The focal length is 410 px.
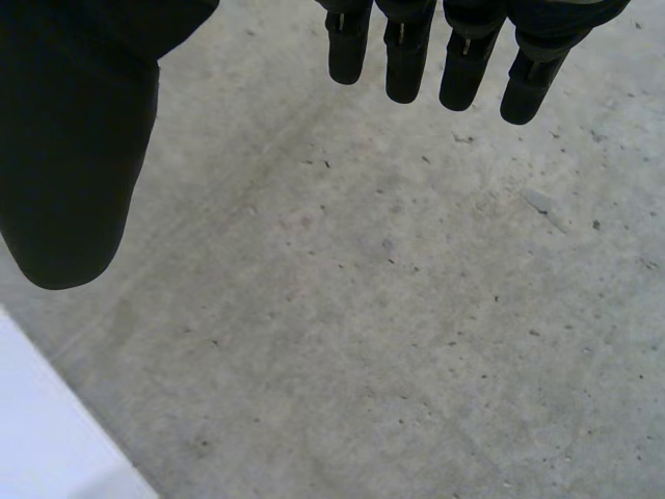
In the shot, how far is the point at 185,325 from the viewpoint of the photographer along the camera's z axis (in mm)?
509

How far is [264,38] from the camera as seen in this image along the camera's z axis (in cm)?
56.1

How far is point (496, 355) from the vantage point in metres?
0.478

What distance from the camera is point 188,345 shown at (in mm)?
505

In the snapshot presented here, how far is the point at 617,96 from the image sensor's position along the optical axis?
515 mm

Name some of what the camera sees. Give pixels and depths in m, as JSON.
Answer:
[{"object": "table", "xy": [52, 447], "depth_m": 0.418}]

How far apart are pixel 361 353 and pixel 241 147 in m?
0.305

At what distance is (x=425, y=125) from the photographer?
52.6 cm

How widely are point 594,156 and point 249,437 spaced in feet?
1.783

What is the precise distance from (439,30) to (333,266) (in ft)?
1.140

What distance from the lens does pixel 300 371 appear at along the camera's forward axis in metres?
0.491

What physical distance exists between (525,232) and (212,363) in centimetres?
41.4

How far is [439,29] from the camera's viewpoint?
1.792 feet

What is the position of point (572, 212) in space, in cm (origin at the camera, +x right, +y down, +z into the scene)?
(29.7, -4.1, 49.7)

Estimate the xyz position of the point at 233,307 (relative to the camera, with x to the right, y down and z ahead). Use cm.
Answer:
(-11.9, 7.6, 50.8)
